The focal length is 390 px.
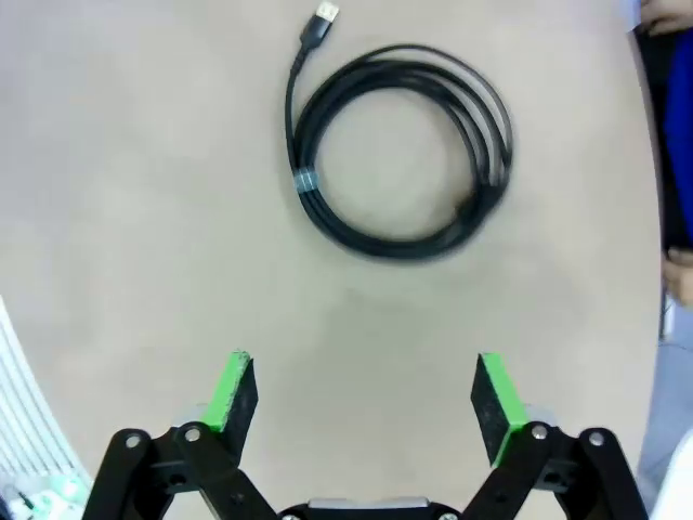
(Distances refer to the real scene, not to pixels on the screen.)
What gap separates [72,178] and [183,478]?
231mm

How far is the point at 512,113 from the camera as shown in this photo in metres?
0.254

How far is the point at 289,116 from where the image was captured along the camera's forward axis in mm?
229

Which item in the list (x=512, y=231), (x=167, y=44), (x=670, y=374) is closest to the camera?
(x=167, y=44)

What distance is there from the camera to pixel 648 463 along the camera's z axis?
1.566m

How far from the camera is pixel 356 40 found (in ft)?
0.751

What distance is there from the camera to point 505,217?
27.0 cm

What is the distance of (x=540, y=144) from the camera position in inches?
10.32

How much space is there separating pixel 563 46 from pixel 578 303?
0.711ft

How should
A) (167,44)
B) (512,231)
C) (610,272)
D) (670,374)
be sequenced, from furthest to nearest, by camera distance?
(670,374) > (610,272) > (512,231) > (167,44)

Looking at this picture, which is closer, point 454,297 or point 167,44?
point 167,44

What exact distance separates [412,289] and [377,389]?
79 millimetres

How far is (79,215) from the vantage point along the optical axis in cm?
22.6

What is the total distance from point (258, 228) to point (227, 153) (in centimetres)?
5.2

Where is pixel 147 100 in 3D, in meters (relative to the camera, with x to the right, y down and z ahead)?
(-0.132, -0.110, 0.218)

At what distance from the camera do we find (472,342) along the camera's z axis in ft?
0.939

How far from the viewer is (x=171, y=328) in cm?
25.2

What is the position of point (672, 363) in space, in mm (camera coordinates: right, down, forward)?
(1627, 478, 1444)

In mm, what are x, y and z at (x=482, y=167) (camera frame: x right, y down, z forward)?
(92, -69, 254)

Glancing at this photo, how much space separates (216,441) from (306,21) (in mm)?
245

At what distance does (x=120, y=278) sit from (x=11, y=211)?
113 millimetres

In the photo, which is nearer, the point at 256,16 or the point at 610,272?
the point at 256,16

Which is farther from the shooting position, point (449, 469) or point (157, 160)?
point (449, 469)
